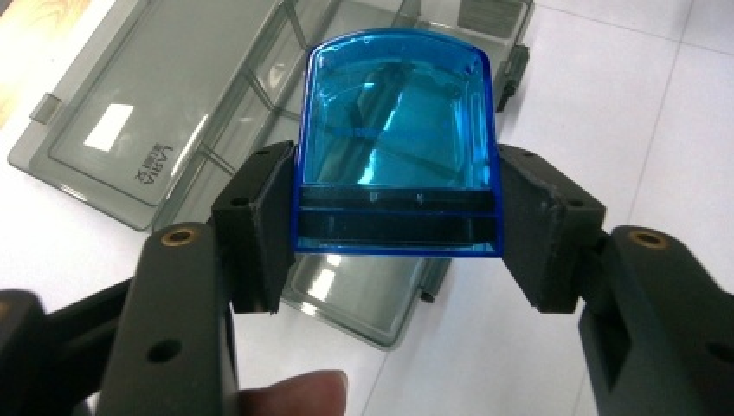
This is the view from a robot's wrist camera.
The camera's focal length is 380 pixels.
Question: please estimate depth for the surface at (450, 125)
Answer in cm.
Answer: about 10 cm

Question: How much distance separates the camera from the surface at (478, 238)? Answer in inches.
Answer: about 4 in

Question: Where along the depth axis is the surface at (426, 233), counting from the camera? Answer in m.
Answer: about 0.09 m

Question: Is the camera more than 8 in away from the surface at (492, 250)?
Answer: no

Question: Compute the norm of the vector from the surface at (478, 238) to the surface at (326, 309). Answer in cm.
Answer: about 13 cm

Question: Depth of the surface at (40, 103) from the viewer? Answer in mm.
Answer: about 248 mm

